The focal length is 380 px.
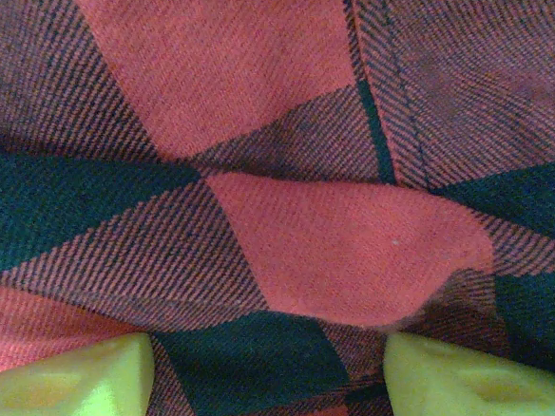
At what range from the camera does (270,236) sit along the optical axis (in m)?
0.078

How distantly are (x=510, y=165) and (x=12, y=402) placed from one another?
100 mm

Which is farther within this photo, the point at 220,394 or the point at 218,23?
the point at 220,394

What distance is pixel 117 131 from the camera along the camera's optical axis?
71 millimetres

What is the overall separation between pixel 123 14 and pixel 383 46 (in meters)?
0.047

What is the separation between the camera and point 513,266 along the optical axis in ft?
0.252

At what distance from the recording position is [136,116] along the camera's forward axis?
0.071 m

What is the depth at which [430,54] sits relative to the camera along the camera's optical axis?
7.1 cm

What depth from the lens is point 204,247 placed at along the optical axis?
7.6 centimetres

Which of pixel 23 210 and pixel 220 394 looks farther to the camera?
pixel 220 394

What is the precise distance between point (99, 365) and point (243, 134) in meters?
0.053

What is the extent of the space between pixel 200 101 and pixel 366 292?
53 millimetres

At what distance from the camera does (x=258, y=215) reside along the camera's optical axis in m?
0.077

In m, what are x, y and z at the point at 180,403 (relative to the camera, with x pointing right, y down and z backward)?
(-0.024, 0.048, -0.091)

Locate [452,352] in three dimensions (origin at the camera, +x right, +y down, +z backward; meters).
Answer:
(0.036, 0.030, -0.078)

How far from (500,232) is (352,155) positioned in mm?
34

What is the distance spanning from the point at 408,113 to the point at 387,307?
42 mm

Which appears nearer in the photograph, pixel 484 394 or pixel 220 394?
pixel 484 394

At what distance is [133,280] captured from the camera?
0.075 metres

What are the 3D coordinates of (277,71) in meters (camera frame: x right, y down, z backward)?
(0.000, -0.026, -0.072)

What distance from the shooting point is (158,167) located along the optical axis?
7.3cm
